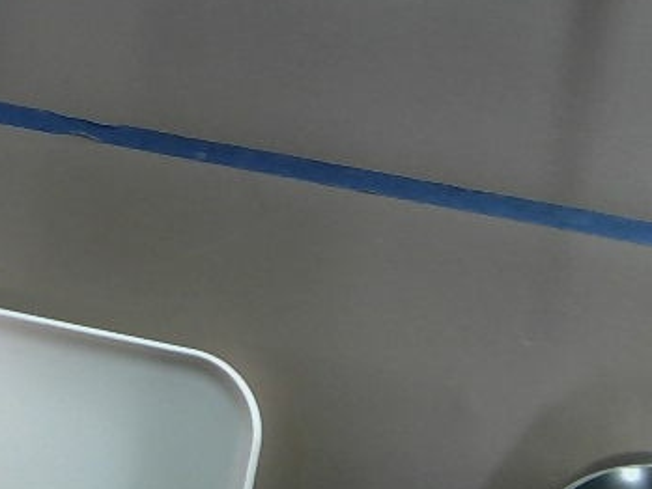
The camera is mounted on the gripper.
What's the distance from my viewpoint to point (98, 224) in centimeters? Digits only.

38.8

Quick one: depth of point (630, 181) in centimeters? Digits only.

38.3

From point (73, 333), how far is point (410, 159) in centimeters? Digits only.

16.9

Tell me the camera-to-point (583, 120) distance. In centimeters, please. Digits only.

38.3

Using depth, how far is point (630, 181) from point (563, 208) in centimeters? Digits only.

3.1

